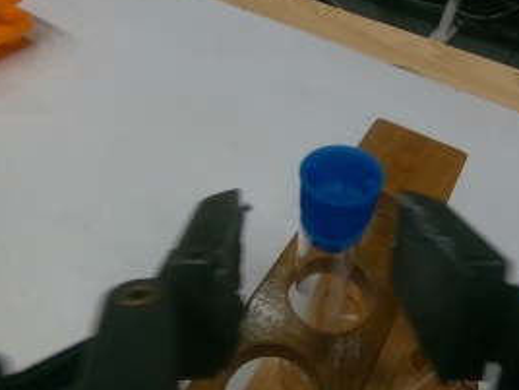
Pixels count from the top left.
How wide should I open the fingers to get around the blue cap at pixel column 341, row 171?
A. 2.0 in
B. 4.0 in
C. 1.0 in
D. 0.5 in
D.
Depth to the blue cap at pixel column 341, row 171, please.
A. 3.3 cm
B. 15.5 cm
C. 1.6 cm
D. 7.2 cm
D.
